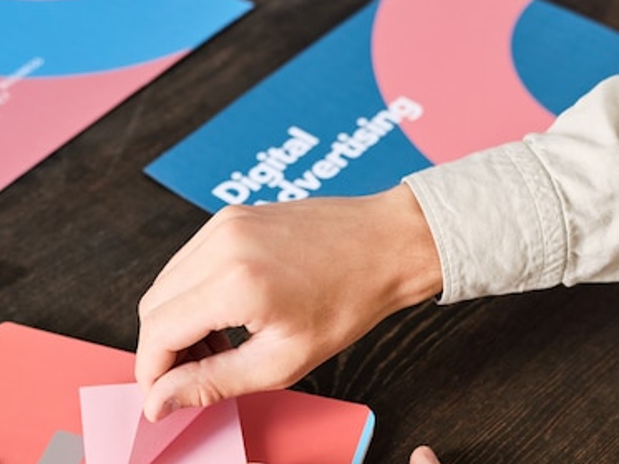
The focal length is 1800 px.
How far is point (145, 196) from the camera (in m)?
0.987
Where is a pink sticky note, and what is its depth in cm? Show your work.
Position in the image: (153, 451)
Edge pixels: (85, 451), (244, 449)
Size in pixels = √((244 - 85)² + (451 - 449)²) = 159 px
Actual size ≈ 7.5 cm
Depth = focal length · actual size / size in pixels = 1800 · 7.5 / 159 = 84.9 cm
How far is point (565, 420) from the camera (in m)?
0.880
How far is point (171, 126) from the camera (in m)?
1.024
